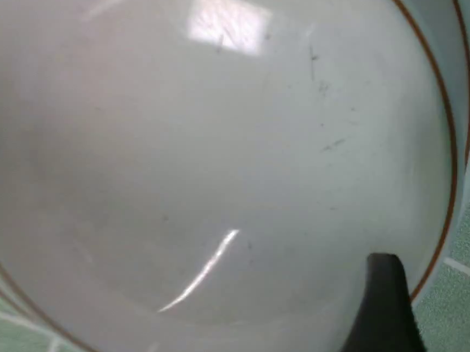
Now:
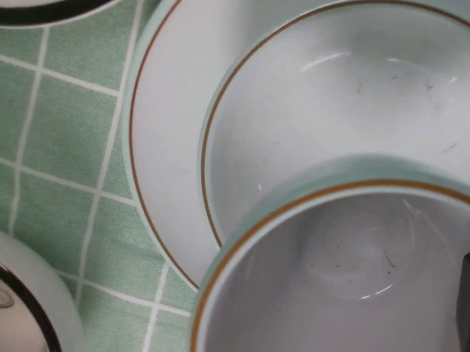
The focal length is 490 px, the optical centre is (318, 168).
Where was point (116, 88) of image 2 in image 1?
out of view
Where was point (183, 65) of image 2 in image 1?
out of view
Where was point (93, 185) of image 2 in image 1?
out of view
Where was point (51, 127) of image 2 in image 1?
out of view
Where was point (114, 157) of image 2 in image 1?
out of view
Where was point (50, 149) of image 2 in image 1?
out of view
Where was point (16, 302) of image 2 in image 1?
out of view
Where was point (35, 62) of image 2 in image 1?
out of view
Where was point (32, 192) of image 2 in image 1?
out of view
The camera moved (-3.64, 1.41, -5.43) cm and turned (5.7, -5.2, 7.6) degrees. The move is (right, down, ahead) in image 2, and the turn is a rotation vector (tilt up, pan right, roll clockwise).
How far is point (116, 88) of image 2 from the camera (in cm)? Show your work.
Same point in image 1: out of view, so can't triangulate
Depth ≈ 22.1 cm
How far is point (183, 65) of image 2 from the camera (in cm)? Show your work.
Same point in image 1: out of view, so can't triangulate
Depth ≈ 20.0 cm
